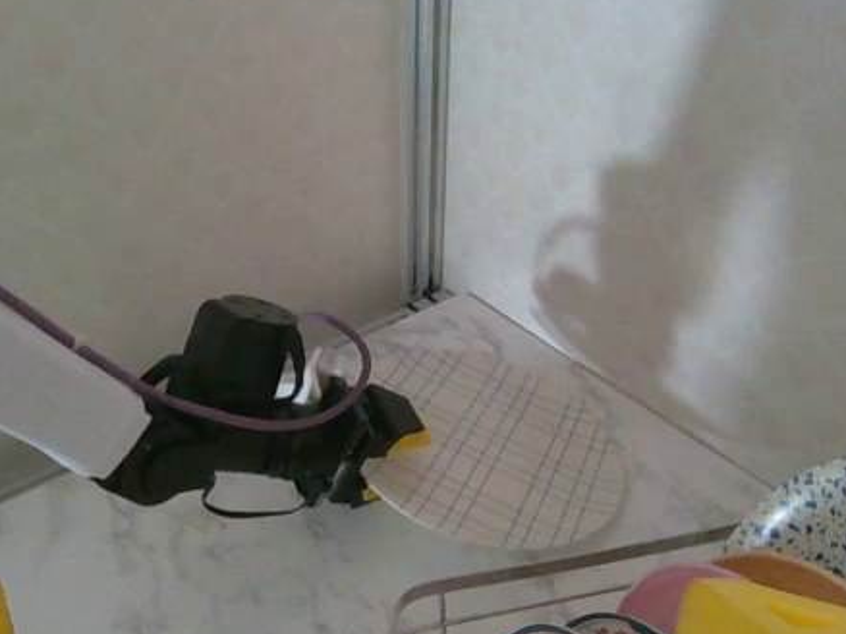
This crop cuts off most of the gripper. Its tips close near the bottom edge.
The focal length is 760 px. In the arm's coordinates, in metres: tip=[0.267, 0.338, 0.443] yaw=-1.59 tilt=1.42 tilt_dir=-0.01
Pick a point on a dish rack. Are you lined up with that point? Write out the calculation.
Dish rack: at (451, 623)
Spot straight below the gripper: below the picture
Offset right in the picture ≈ 0.053 m
Offset up in the picture ≈ 0.238 m
Picture right, in the arm's axes = (cos(yaw), sin(yaw)) = (cos(-1.59), sin(-1.59)) = (-0.019, -1.000)
Picture up, in the arm's axes = (-sin(yaw), cos(yaw)) = (1.000, -0.019)
Move = offset right × picture right + offset up × picture up = 0.053 × (-0.019, -1.000) + 0.238 × (1.000, -0.019) = (0.237, -0.058) m
New position = tip + move = (0.267, 0.338) + (0.237, -0.058) = (0.504, 0.280) m
Distance to move = √(0.237² + (-0.058)²) = 0.244 m
Lined up (within 0.02 m)? 0.244 ≥ 0.02, so no
